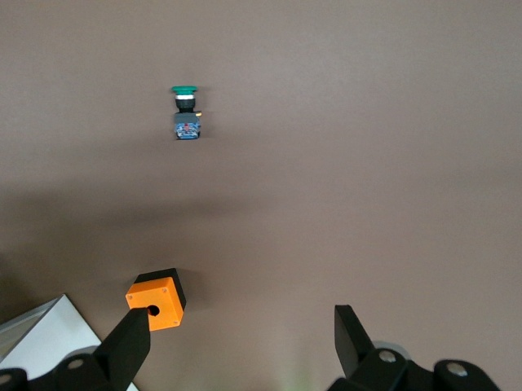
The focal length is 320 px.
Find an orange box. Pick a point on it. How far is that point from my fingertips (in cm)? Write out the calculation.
Where the fingertips would meet: at (242, 311), depth ≈ 16.4 cm
Orange box: at (157, 295), depth ≈ 51.8 cm
Ahead = object depth - fingertip depth = 51.8 - 16.4 = 35.4 cm
Right of the fingertips ≈ -16.4 cm
Down from the fingertips ≈ 10.3 cm
Distance = sqrt(ahead^2 + right^2 + down^2) = sqrt(35.4^2 + (-16.4)^2 + 10.3^2) = 40.4 cm
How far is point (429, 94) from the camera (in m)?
0.504
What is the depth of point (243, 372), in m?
0.654
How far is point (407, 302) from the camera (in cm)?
61.8
